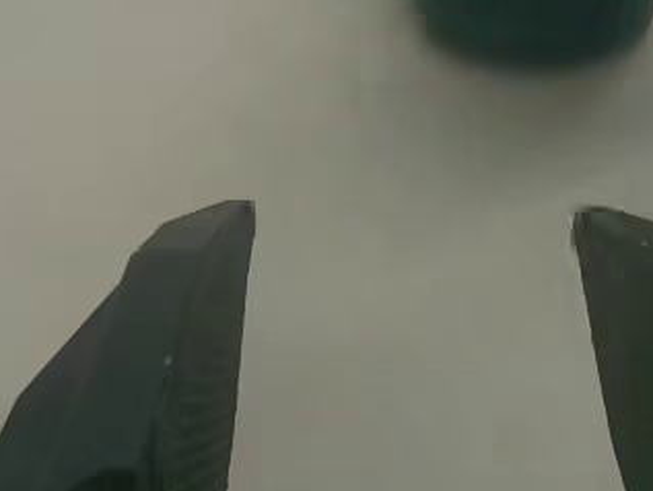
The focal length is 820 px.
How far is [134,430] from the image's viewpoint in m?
0.062

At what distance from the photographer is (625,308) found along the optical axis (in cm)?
8.5

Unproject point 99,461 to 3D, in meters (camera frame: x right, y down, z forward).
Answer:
(-0.016, 0.015, 0.061)

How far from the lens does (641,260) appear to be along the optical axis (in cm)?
8.1

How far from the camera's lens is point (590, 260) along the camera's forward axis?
0.318 feet

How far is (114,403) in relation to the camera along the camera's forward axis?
6.5 cm

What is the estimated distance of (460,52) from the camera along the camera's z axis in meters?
0.235

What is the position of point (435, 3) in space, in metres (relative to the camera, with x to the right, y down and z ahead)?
(0.031, -0.070, 0.228)

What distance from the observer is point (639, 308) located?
0.081 m

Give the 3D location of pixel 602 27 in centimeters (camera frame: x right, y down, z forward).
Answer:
(7.7, -6.1, 21.9)

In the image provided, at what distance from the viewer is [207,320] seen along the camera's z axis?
0.077 meters

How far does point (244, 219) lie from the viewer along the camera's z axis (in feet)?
0.315
